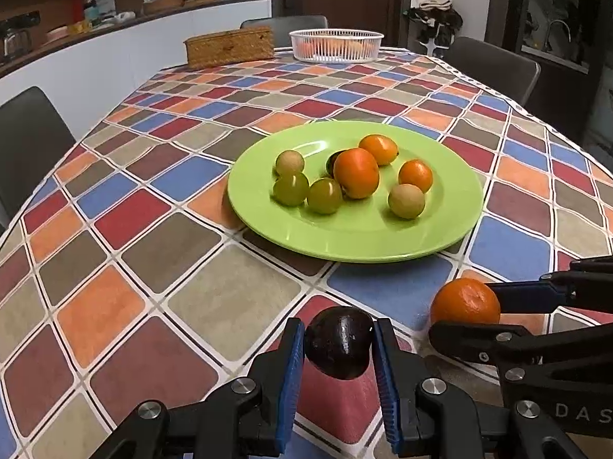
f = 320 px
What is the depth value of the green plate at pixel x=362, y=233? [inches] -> Approx. 8.8 inches.
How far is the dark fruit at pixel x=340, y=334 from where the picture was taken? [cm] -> Approx. 11.0 centimeters.
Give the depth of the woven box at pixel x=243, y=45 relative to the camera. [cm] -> Approx. 72.0 centimeters.
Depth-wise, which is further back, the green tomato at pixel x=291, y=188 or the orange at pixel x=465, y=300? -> The green tomato.
